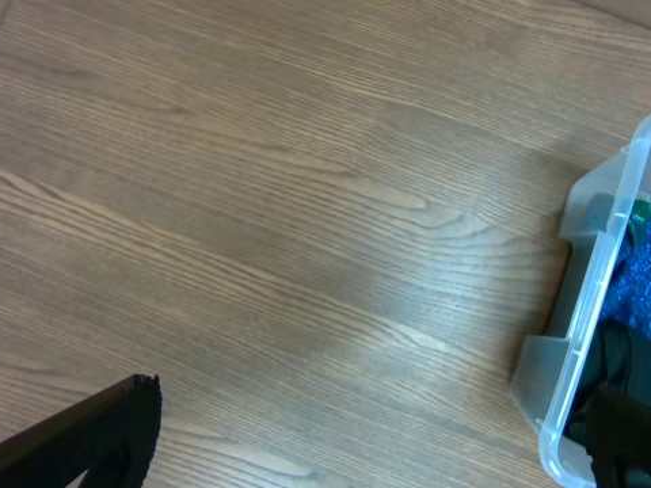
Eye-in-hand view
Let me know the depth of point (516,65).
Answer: 434 mm
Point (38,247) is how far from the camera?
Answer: 467 mm
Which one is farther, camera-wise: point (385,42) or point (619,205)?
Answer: Point (385,42)
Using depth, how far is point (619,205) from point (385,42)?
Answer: 281 mm
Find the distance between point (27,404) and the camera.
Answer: 456 mm
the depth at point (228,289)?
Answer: 445 mm
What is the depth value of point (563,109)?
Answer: 426 mm
